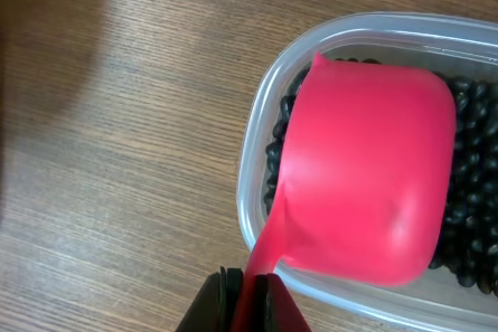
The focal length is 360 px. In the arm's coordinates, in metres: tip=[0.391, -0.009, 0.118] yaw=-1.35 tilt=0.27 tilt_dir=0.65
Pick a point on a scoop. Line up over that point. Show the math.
Scoop: at (351, 228)
Going straight down, the gripper lands at: (243, 292)
Offset right in the image ≈ 0.033 m
Offset up in the image ≈ 0.006 m
Image right, in the arm's axes = (cos(yaw), sin(yaw)) = (cos(-1.35), sin(-1.35)) = (0.219, -0.976)
Image up, in the arm's axes = (-sin(yaw), cos(yaw)) = (0.976, 0.219)
Move = offset right × image right + offset up × image up = 0.033 × (0.219, -0.976) + 0.006 × (0.976, 0.219) = (0.013, -0.031) m
Target = tip + move = (0.391, -0.009) + (0.013, -0.031) = (0.404, -0.040) m
Length of the move = √(0.013² + (-0.031)²) = 0.034 m
Lined up already (within 0.02 m)? 0.034 ≥ 0.02, so no
